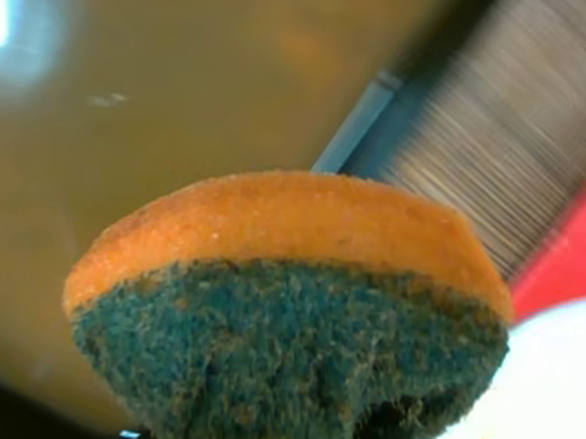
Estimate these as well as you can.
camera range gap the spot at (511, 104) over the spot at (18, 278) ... 4.6 cm
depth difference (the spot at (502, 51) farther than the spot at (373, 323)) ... 18.8 cm
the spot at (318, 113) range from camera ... 23.5 cm
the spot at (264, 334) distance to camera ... 6.7 cm
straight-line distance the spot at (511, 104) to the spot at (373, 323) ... 22.1 cm
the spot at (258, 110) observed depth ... 22.9 cm
